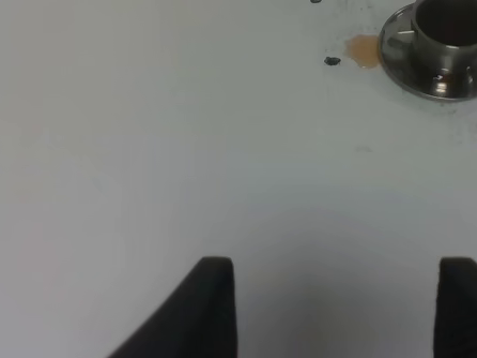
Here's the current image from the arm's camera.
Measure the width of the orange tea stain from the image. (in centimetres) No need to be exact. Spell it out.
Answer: two centimetres
